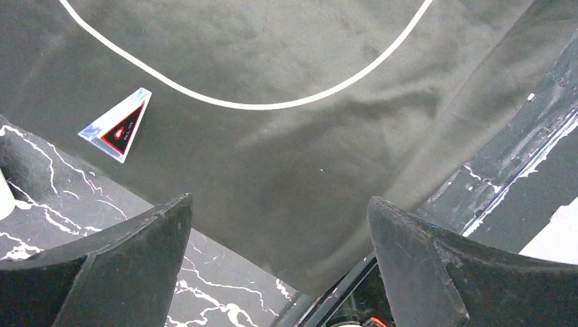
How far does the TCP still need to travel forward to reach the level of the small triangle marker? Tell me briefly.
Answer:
Approx. 8.0 cm.
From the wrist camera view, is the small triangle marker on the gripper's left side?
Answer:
yes
